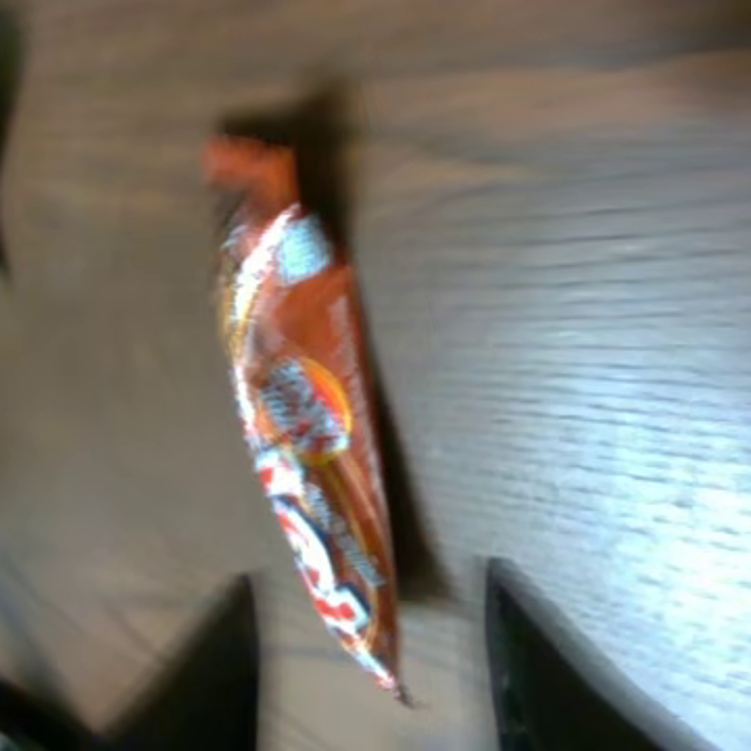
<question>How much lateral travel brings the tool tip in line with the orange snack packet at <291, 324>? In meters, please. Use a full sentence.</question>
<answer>Lining my fingers up with the orange snack packet at <291, 324> takes a sideways move of 0.017 m to the left.</answer>
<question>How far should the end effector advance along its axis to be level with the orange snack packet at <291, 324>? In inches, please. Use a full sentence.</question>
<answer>The approach-axis offset between the TCP and the orange snack packet at <291, 324> is 3.9 in.</answer>
